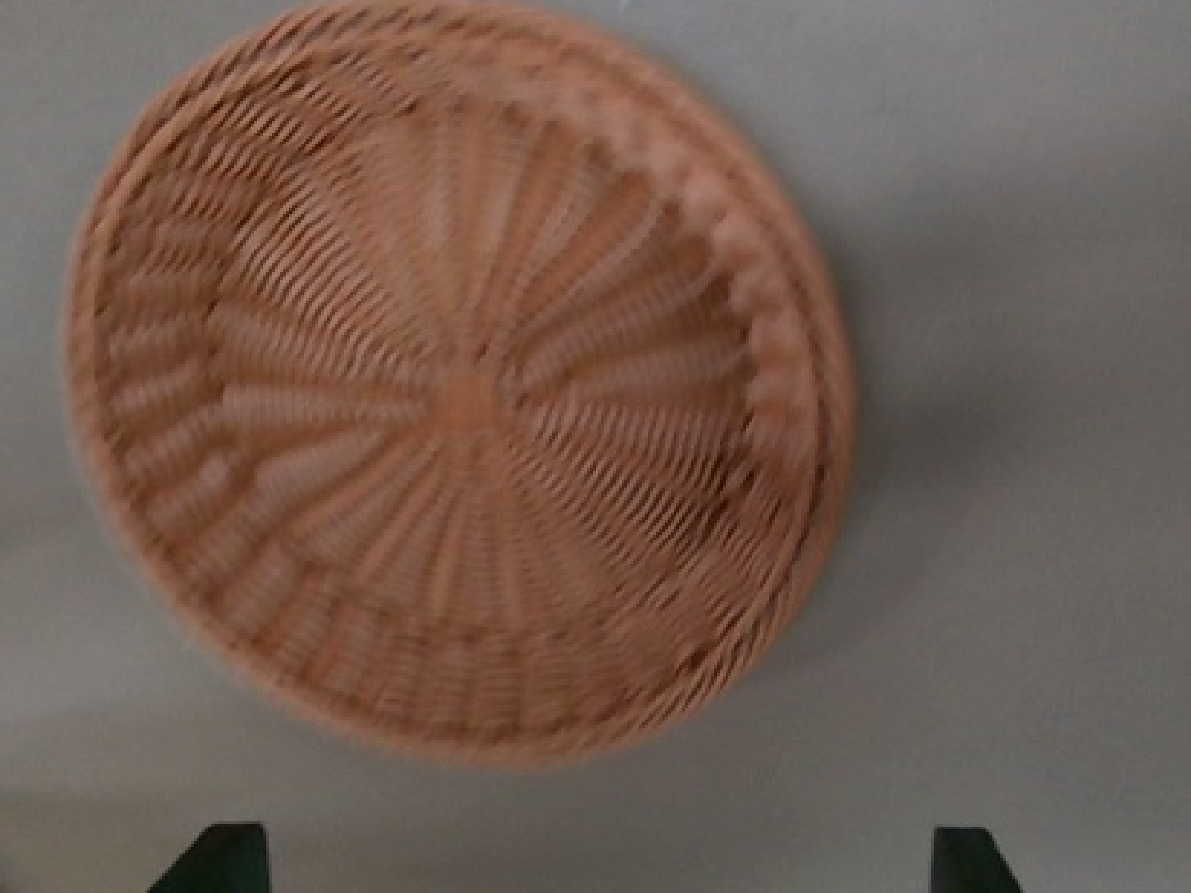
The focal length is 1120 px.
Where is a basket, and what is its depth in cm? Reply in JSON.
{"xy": [463, 374], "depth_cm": 44.7}
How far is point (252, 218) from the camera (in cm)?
43.1
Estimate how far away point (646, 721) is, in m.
0.448
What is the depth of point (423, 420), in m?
0.456
